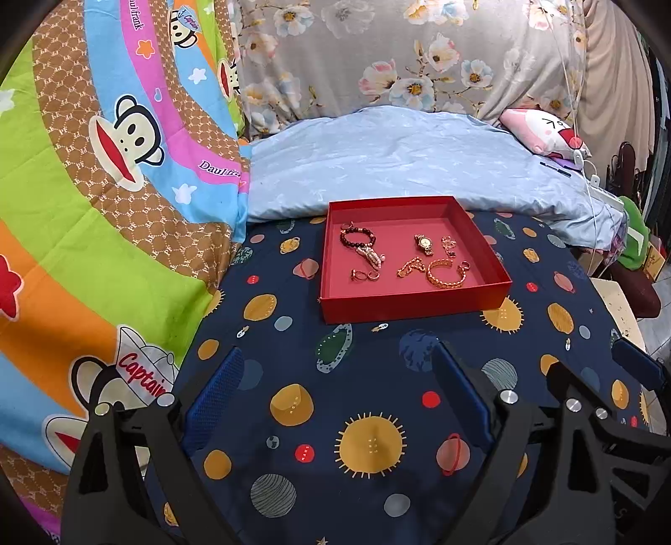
Q1. Work out how far the gold watch at (425, 244) is from the camera's viewpoint. I need it in m.
A1. About 0.401 metres

Q2. Is the planet-print bedsheet at (369, 419) or the red tray at (415, 304) the nearer one?
A2. The planet-print bedsheet

Q3. How far does the pale blue pillow at (399, 168) lie from the point of view of this shot (m)?
A3. About 0.597 metres

